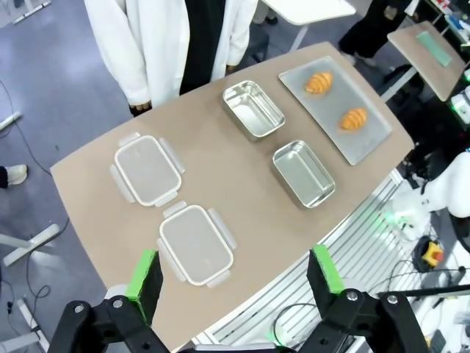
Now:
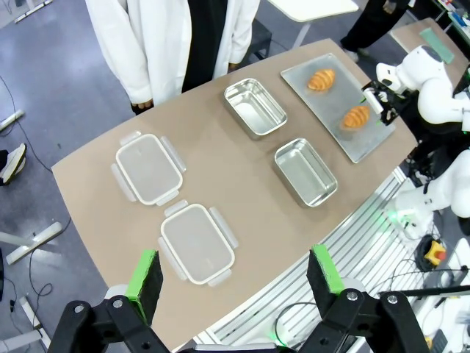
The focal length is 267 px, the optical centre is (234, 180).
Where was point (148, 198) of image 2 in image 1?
[147, 199]
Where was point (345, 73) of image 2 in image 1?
[343, 76]
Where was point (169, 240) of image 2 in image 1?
[168, 241]
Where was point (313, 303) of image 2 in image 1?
[312, 304]
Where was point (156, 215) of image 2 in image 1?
[155, 216]
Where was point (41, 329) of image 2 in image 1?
[39, 331]
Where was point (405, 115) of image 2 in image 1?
[402, 117]
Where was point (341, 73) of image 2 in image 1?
[339, 75]
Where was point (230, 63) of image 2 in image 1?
[227, 65]
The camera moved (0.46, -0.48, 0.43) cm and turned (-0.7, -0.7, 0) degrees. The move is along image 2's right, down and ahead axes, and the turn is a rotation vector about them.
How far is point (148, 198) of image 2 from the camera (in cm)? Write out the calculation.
Same point in image 1: (147, 199)
Lens distortion: small
With the camera's turn undone = (147, 199) rotated by (0.7, 0.7, 0) degrees = (151, 196)
Disparity in x = 151 - 148 = 3 px, too small to triangulate
Estimated depth ≈ 66.5 cm
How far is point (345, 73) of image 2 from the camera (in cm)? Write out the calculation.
Same point in image 1: (343, 76)
Lens distortion: too large to triangulate
Estimated depth ≈ 95.8 cm
